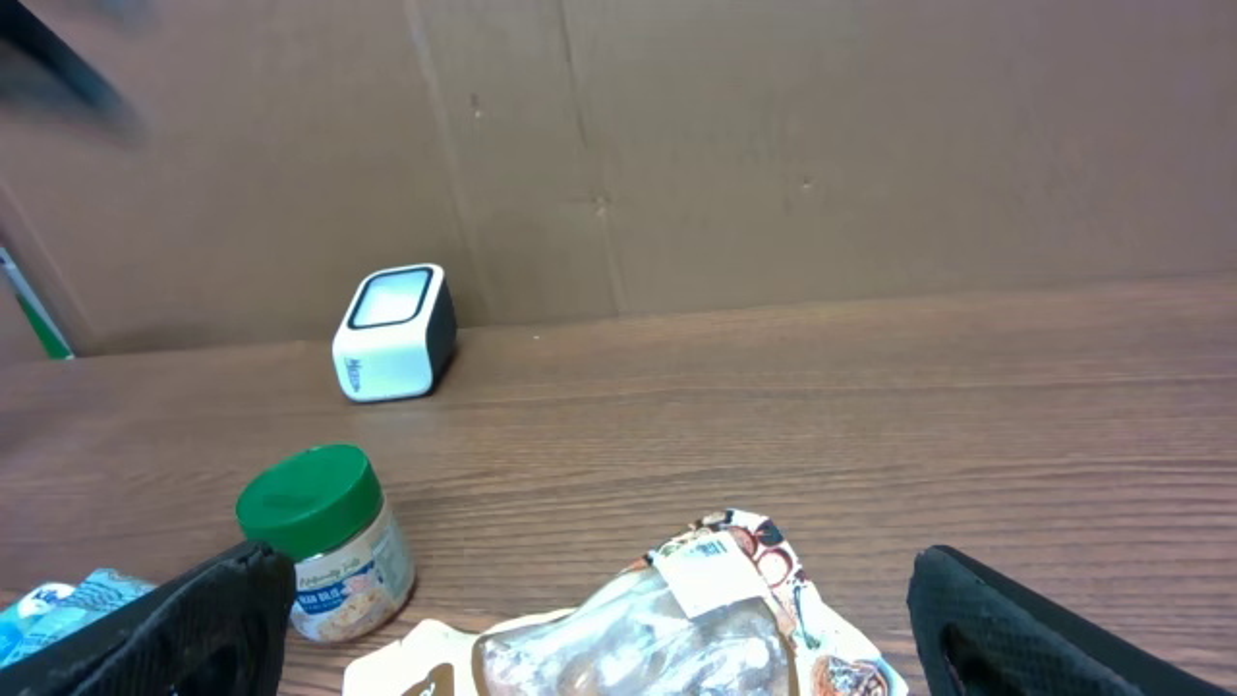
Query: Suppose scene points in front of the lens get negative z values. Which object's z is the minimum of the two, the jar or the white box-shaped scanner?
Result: the white box-shaped scanner
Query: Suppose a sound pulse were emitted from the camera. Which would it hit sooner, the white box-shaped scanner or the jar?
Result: the jar
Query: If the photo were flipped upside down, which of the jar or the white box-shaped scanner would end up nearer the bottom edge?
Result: the white box-shaped scanner
